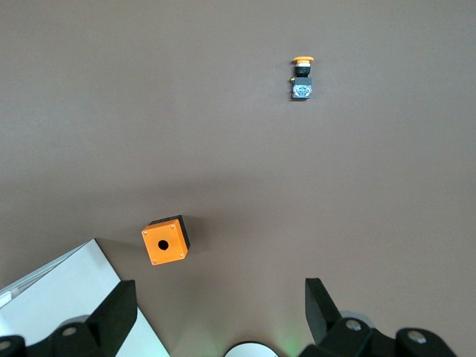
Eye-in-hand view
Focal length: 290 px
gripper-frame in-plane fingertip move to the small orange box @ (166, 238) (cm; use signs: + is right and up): -13.3, -10.6
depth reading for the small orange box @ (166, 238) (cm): 57.9
